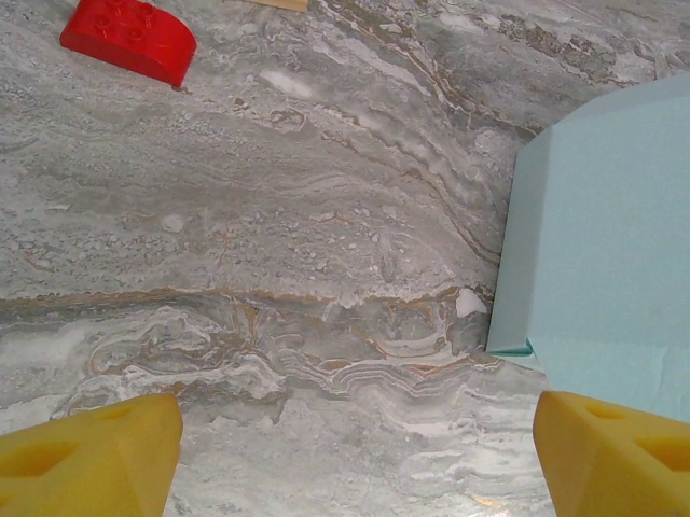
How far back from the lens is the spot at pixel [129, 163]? 22.5 cm
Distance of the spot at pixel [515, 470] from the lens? 24.7 cm
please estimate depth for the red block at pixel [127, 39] 22.1 cm
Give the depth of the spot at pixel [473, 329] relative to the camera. 26.2 cm
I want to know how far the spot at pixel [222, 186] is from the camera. 23.7 cm
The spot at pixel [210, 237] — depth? 22.8 cm
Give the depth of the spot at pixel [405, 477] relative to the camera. 22.6 cm
